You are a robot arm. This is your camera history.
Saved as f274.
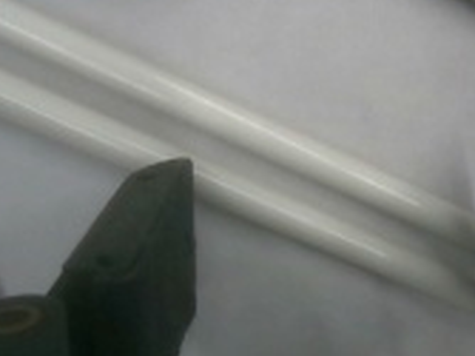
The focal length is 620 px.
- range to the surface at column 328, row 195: 111mm
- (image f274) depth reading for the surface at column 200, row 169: 111mm
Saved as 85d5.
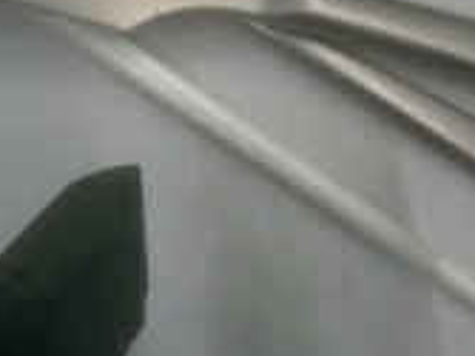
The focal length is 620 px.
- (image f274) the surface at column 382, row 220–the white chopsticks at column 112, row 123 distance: 51mm
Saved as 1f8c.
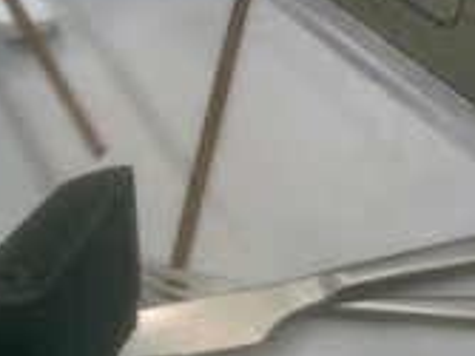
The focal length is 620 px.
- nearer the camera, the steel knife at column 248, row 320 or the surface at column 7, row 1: the steel knife at column 248, row 320
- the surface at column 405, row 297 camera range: 216mm
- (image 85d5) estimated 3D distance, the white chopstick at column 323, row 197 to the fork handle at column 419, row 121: 27mm
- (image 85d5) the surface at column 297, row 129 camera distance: 133mm
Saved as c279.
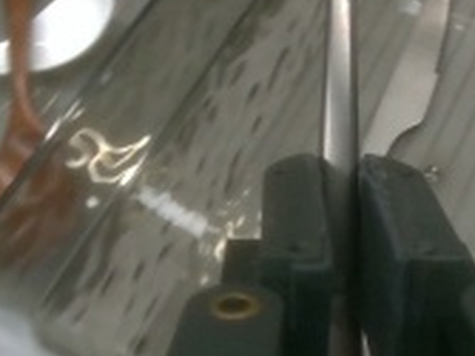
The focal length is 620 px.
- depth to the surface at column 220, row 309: 71mm
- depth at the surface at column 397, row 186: 87mm
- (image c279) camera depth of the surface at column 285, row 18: 281mm
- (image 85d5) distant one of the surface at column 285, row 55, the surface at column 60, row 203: the surface at column 285, row 55
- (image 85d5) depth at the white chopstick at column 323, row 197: 132mm
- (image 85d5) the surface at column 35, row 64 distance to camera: 129mm
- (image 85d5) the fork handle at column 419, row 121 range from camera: 131mm
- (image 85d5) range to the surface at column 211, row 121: 131mm
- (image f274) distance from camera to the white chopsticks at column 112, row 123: 112mm
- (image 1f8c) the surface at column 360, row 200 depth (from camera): 248mm
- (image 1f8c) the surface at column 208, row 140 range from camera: 273mm
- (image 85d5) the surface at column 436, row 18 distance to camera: 127mm
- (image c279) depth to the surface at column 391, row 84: 279mm
